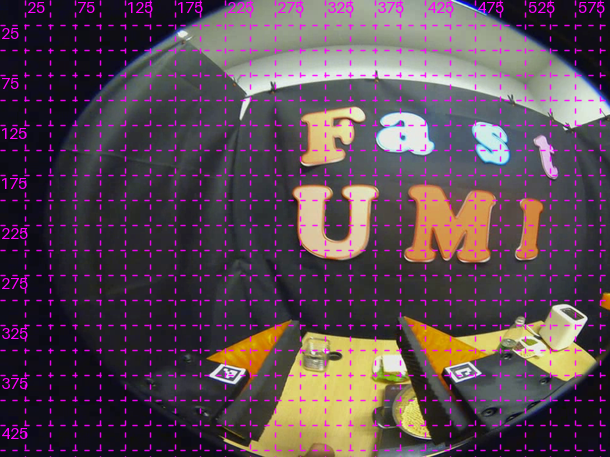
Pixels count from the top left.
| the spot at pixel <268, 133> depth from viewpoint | 0.850 meters |
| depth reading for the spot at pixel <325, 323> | 0.745 meters |
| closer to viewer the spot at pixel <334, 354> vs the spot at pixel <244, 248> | The spot at pixel <334, 354> |
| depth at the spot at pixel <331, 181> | 0.743 meters |
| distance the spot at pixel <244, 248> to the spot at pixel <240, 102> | 0.848 meters |
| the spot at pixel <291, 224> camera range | 0.794 meters |
